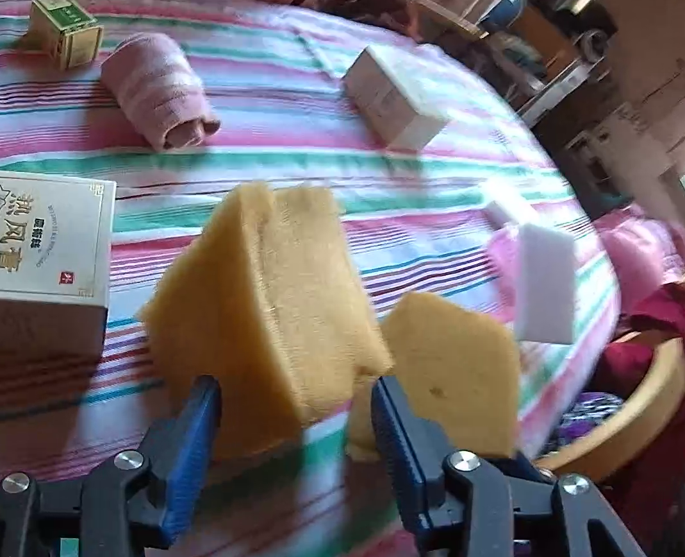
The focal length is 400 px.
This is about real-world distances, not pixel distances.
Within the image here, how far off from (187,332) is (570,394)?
0.36 metres

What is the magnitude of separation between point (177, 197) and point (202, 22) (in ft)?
0.74

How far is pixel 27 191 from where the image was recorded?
98 millimetres

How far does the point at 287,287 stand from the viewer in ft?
0.39

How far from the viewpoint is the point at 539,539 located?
66 mm

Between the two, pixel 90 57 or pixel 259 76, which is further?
pixel 259 76

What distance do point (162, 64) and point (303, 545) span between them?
256 mm

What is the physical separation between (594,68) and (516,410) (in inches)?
109.20

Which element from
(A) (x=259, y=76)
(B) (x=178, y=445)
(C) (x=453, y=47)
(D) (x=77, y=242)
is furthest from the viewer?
(C) (x=453, y=47)

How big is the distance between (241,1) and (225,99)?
207 millimetres

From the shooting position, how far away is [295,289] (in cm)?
12.1

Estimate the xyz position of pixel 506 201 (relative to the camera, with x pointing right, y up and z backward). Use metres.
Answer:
(0.174, 0.079, -0.383)

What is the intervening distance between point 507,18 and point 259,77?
1957mm

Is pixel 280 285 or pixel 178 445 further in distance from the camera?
pixel 280 285

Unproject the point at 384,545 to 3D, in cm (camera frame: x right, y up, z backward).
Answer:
(2.5, -13.0, -16.1)

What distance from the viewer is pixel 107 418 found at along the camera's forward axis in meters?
0.12

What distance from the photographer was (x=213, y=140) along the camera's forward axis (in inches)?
9.09

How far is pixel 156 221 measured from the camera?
0.588 feet

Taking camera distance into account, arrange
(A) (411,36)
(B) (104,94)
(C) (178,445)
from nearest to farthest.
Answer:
(C) (178,445), (B) (104,94), (A) (411,36)

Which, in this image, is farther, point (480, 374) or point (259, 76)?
point (259, 76)

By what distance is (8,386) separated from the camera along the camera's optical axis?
0.10m

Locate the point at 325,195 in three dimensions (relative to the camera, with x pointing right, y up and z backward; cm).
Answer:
(-0.6, 3.2, -14.7)

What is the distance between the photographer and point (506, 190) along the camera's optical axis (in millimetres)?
401
